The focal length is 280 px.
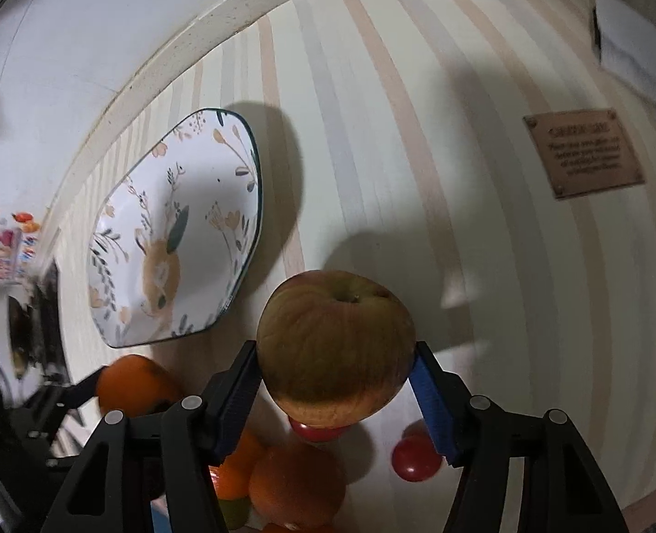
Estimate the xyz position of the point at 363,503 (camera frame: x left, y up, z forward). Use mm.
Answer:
(-21, -146, 130)

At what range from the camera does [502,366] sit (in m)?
0.11

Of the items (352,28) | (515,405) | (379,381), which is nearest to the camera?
(379,381)

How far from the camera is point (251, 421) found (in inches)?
6.49

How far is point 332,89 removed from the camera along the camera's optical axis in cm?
15.3

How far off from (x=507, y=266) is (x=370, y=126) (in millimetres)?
101

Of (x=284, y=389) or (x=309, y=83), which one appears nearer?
(x=284, y=389)

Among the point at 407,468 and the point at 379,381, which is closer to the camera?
the point at 379,381

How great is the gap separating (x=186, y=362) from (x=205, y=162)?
15.0 cm

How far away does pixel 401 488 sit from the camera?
0.12 m

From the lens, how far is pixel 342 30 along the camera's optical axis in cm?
15.2

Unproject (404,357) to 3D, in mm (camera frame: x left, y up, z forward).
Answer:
(-25, -29, 87)

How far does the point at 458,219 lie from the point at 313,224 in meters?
0.07

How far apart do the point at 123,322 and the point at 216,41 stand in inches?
11.67

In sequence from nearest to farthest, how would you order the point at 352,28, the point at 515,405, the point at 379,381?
the point at 379,381, the point at 515,405, the point at 352,28

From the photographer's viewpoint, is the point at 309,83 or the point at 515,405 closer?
the point at 515,405

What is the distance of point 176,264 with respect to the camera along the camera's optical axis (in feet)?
0.62

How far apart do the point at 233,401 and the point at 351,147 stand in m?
0.13

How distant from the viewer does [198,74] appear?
0.708 ft

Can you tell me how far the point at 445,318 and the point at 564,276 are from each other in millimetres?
63

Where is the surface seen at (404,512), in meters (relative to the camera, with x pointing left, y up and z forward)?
(-0.045, -0.148, 0.119)

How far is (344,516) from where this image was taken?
5.28 inches

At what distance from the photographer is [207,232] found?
6.94 inches
